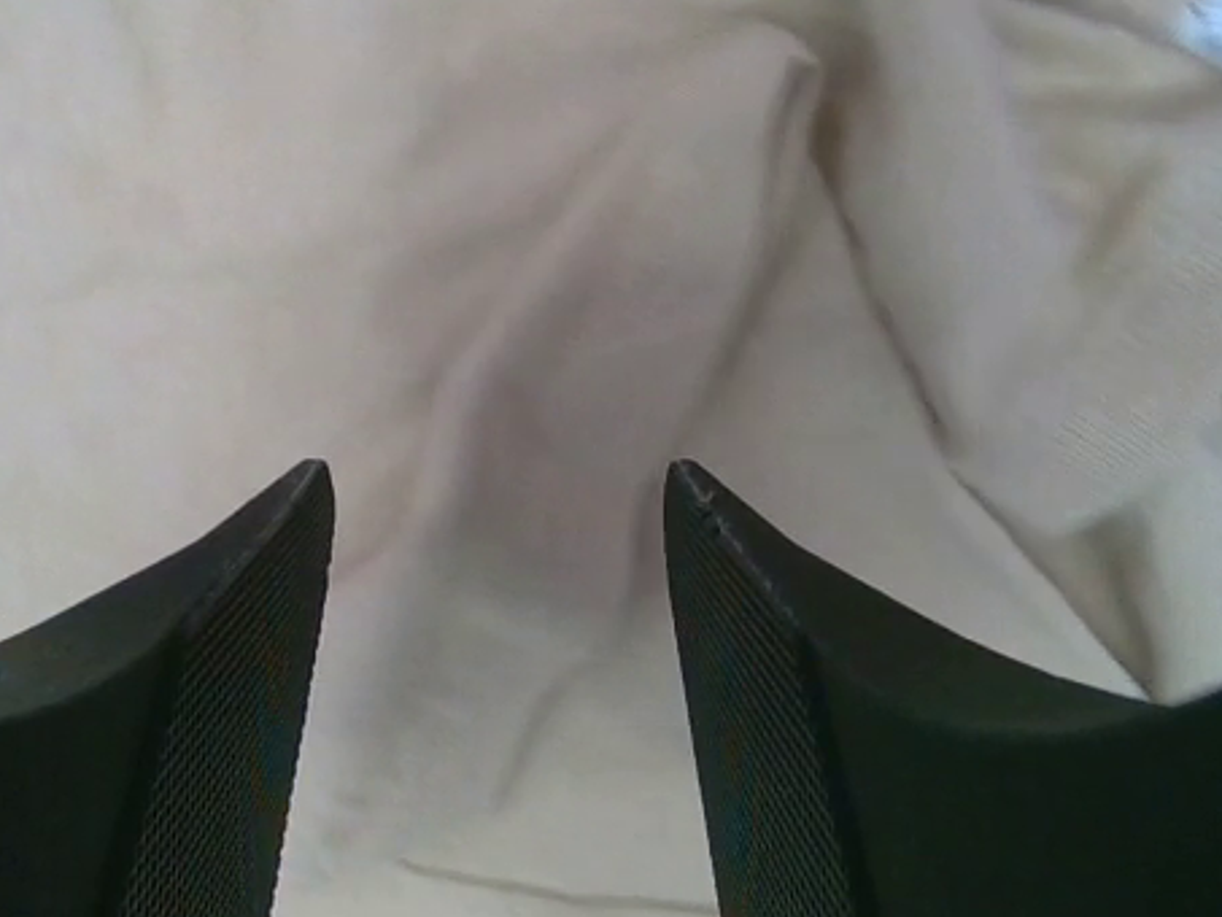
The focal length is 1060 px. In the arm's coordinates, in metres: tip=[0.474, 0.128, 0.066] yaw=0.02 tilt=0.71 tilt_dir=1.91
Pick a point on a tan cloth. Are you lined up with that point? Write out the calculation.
Tan cloth: pixel (489, 101)
Where the gripper would land, going straight down: (570, 399)
Offset right in the picture: about -0.015 m
Offset up in the picture: about 0.054 m
Picture right, in the arm's axes = (cos(yaw), sin(yaw)) = (cos(0.02), sin(0.02)) = (1.000, 0.020)
Picture up, in the arm's axes = (-sin(yaw), cos(yaw)) = (-0.020, 1.000)
Move = offset right * picture right + offset up * picture up = -0.015 * (1.000, 0.020) + 0.054 * (-0.020, 1.000) = (-0.016, 0.054) m
Target = tip + move = (0.474, 0.128) + (-0.016, 0.054) = (0.458, 0.182) m
Length of the move = sqrt((-0.016)^2 + 0.054^2) = 0.056 m
Lined up (within 0.02 m)? 0.056 >= 0.02, so no
